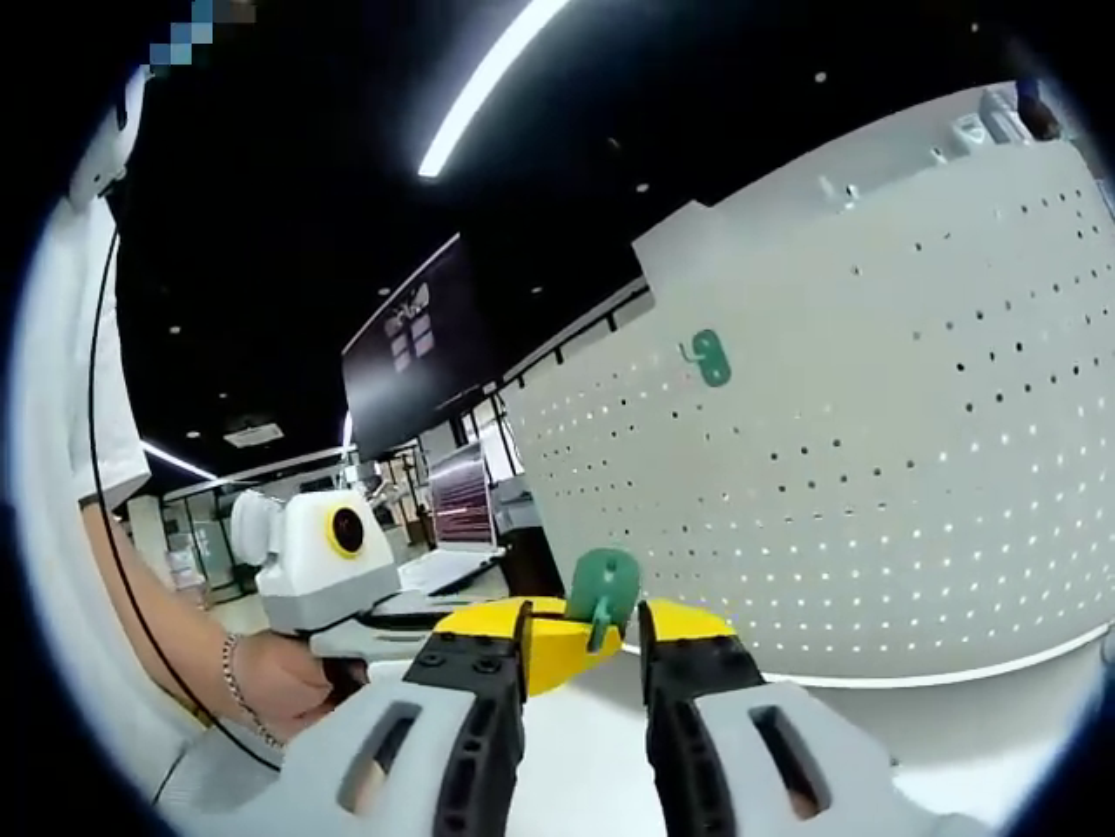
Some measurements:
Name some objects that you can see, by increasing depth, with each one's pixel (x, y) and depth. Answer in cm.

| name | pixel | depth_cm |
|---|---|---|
| black television screen | [417, 361] | 75.4 |
| laptop | [462, 513] | 83.9 |

